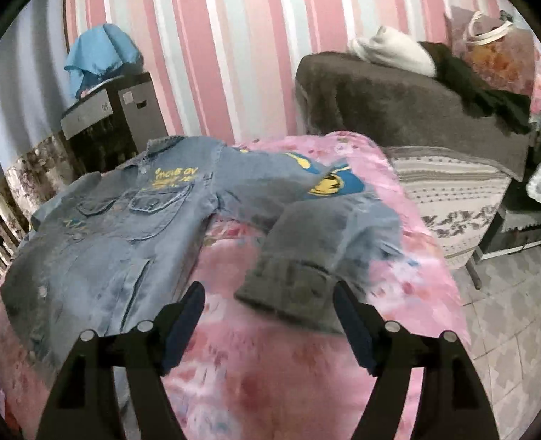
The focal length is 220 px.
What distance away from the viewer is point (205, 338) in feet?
0.492

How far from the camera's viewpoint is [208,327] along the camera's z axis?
0.157m

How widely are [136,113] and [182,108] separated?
243 millimetres

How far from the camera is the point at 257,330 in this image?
15.3 centimetres

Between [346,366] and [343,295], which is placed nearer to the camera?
[343,295]

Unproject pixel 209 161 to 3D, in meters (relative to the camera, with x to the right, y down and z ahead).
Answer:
(-0.105, -0.100, 0.351)

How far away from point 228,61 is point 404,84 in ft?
2.302

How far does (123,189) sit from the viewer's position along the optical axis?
350 mm

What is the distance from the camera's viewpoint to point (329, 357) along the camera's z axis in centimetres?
12.8

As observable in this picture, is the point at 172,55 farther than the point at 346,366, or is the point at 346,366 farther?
the point at 172,55

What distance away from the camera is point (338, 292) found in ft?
0.337

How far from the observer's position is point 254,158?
331 millimetres

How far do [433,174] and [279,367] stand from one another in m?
0.562

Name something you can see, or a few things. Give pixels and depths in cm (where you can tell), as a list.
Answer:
- sofa [391, 98]: 36.4 cm
- blue cloth [97, 59]
- dark cabinet [119, 112]: 56.6 cm

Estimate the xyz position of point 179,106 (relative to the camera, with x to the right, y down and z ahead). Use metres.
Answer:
(-0.423, -0.534, 0.851)

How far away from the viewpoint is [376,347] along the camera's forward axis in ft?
0.204

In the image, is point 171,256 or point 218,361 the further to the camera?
point 171,256

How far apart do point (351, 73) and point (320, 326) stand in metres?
0.484
